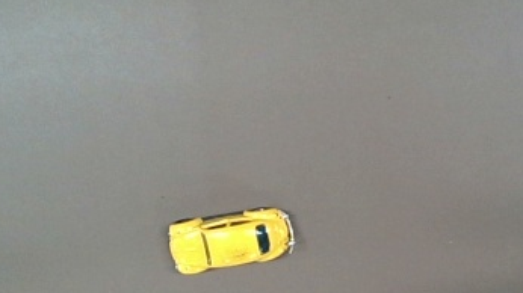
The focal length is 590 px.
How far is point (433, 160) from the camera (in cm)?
51.6
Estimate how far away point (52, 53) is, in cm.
50.5
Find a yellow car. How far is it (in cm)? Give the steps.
Position in the image: (259, 234)
Edges: (171, 249), (292, 229)
Size in the image = √((292 − 171)² + (249 − 229)²) = 123 px
Actual size ≈ 10.7 cm
Distance from the camera = focal length × actual size ÷ size in the image = 590 × 10.7 ÷ 123 = 51.3 cm
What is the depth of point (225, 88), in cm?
50.9
